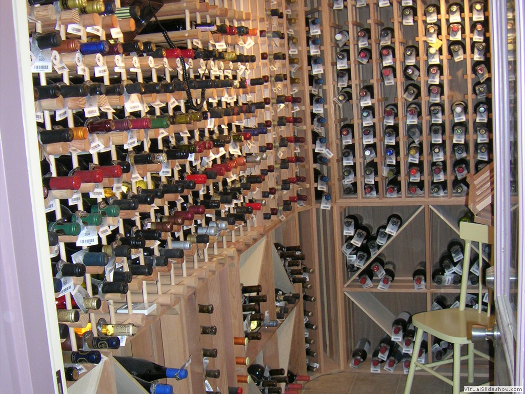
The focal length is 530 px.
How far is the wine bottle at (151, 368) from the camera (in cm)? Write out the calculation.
Endpoints: (114, 357), (188, 374)
Real span ≈ 22.1 cm
Apparent span = √((188 − 114)² + (374 − 357)²) = 76 px
Depth = focal length × real span / apparent span = 530 × 22.1 / 76 = 154.1 cm
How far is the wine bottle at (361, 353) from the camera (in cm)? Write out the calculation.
Endpoints: (366, 338), (354, 368)
Real span ≈ 20.1 cm
Apparent span = √((366 − 354)² + (368 − 338)²) = 32 px
Depth = focal length × real span / apparent span = 530 × 20.1 / 32 = 332.9 cm
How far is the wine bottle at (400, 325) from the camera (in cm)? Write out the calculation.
Endpoints: (408, 312), (394, 339)
Real span ≈ 18.4 cm
Apparent span = √((408 − 394)² + (339 − 312)²) = 30 px
Depth = focal length × real span / apparent span = 530 × 18.4 / 30 = 325.1 cm
